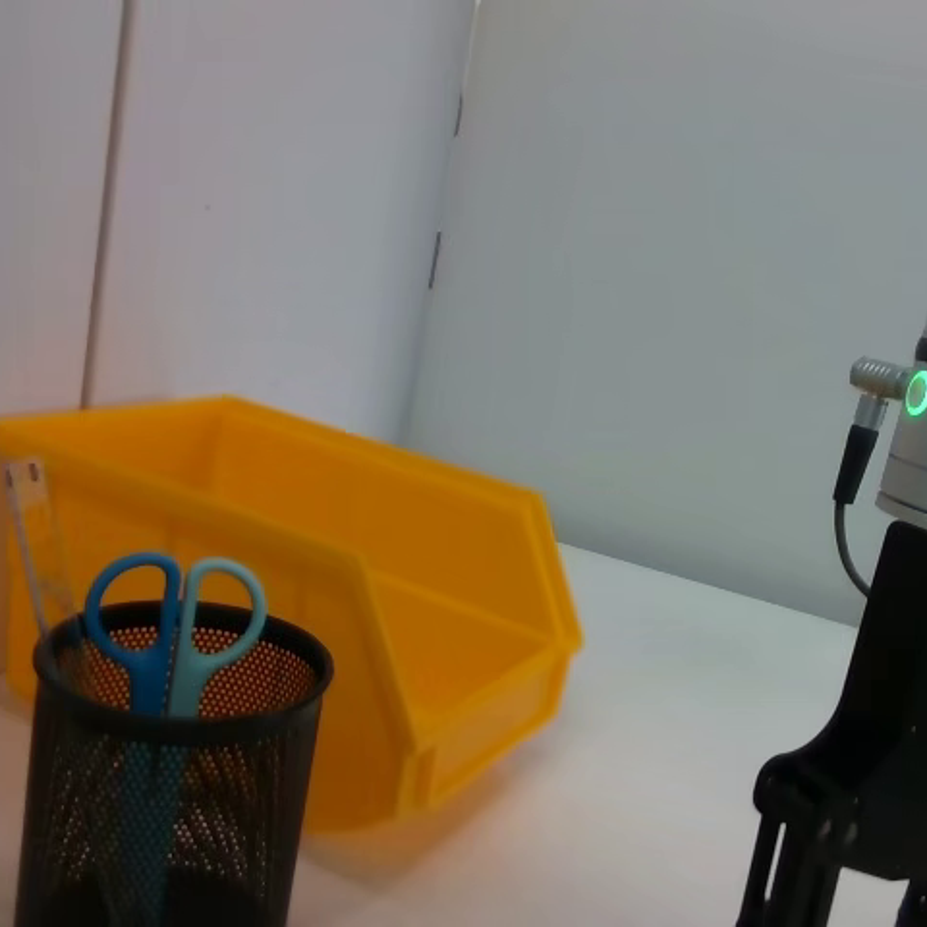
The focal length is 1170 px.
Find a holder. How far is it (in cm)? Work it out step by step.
Position in the image: (167, 792)
Edges: (32, 764), (305, 783)
Span in the image = √((305 − 32)² + (783 − 764)²) = 274 px
Real span ≈ 7.4 cm
Distance = focal length × real span / span in the image = 1170 × 7.4 / 274 = 31.6 cm
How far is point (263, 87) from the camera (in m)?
0.617
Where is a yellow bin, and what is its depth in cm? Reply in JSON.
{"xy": [420, 580], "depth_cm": 55.1}
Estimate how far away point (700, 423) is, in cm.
86.4
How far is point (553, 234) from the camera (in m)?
0.876
